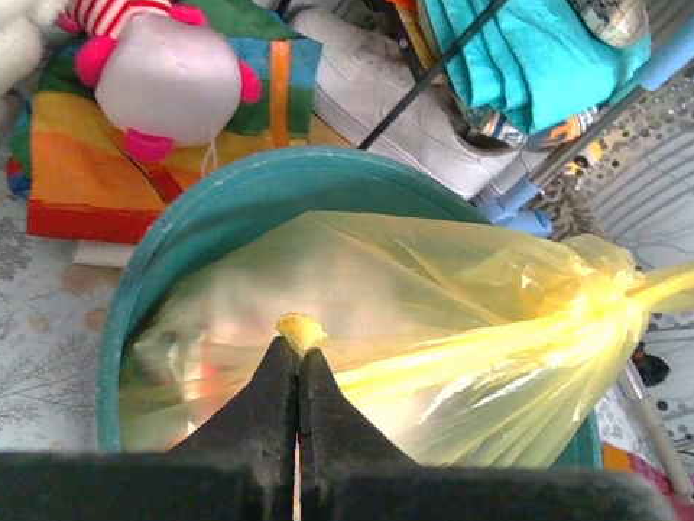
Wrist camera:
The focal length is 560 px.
Q1. i need the depth for pixel 7,424
Reply in plain English.
A1. I'd estimate 15.4 inches.

Q2. How much more remote from the camera is pixel 12,313 than pixel 151,242? Reply in plain English.
A2. 8.3 inches, approximately.

Q3. how far away is pixel 502,51 from the camera in this shot
Reply in plain English.
A3. Looks like 18.1 inches.

Q4. Which sits further from the lens, pixel 275,130 or pixel 665,5? Reply in plain English.
A4. Pixel 665,5 is the more distant one.

Q5. Need depth of pixel 603,39 from the camera. Reply in plain English.
A5. Roughly 20.1 inches from the viewpoint.

Q6. If you measured straight from pixel 502,51 to pixel 151,242 with a ruler, what would you get? Reply in plain English.
A6. approx 13.8 inches

Q7. Measure the straight-line distance from pixel 603,39 to pixel 7,424. Reply in plain English.
A7. Somewhere around 22.7 inches.

